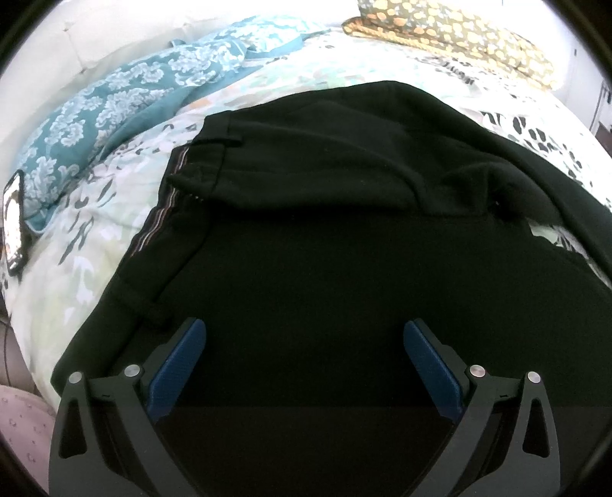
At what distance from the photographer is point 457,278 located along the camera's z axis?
4.19 inches

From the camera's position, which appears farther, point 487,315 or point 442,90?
point 442,90

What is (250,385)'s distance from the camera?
0.299 feet

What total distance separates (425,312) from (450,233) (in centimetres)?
5.3

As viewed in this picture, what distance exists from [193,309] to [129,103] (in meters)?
0.432

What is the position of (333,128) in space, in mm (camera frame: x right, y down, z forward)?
(27, -107, 180)

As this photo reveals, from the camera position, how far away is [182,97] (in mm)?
316

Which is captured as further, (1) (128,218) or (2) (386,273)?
(1) (128,218)

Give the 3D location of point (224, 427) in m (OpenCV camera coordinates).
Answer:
(-0.033, 0.075, 0.077)

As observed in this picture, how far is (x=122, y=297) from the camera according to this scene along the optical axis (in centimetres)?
11.1

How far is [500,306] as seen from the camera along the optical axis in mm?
94

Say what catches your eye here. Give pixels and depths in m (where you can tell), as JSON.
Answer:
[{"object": "teal blanket", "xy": [114, 99]}, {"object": "phone", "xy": [13, 225]}, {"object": "pants", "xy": [344, 267], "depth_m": 0.117}, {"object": "bed", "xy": [95, 214]}, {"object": "waistband", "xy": [160, 214], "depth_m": 0.152}]

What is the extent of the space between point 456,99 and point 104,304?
0.512 meters

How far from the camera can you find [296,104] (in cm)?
21.9

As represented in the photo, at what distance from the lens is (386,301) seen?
0.107m

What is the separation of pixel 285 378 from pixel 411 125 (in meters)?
0.226

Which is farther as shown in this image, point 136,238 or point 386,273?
point 136,238

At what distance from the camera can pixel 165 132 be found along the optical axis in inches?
11.05
